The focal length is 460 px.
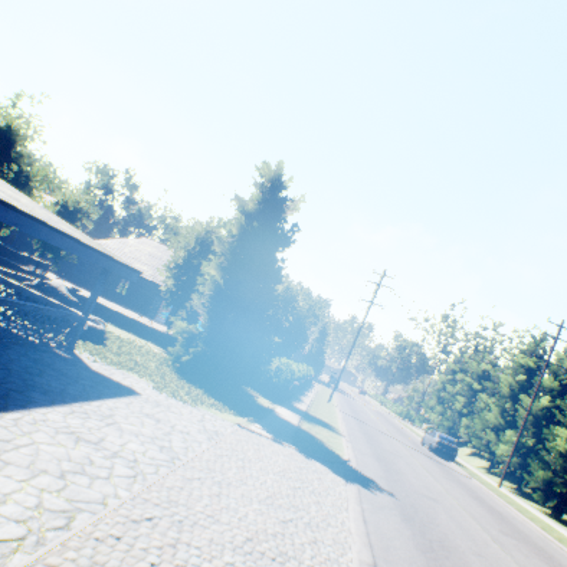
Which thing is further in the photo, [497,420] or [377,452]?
[497,420]

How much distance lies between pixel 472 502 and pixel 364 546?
42.9 ft

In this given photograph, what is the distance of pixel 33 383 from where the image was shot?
894 cm

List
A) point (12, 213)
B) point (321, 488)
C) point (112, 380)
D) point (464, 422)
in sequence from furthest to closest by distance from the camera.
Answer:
point (464, 422)
point (112, 380)
point (321, 488)
point (12, 213)

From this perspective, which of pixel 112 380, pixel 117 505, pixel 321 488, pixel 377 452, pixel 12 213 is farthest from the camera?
pixel 377 452

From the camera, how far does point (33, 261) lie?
41310 millimetres

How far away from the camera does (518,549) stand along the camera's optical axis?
521 inches

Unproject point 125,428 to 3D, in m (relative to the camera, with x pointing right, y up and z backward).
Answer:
(-2.98, -2.77, -8.65)

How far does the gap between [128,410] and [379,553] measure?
5.79 meters

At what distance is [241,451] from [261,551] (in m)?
4.79

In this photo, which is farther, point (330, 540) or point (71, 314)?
point (71, 314)

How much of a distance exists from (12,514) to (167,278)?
22.3 meters

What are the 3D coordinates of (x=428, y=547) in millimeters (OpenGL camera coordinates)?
(3038, -5564, -9324)

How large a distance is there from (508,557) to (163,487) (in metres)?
10.0

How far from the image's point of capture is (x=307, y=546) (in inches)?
261

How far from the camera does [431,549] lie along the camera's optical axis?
931 centimetres

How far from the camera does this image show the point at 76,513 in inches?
197

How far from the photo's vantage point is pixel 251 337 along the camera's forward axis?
19246 millimetres

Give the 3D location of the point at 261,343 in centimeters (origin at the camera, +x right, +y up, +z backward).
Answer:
(-87, -242, -1814)

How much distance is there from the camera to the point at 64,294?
1634 centimetres

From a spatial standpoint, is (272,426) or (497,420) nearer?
(272,426)

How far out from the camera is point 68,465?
607 cm

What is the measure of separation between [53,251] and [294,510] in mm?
25374
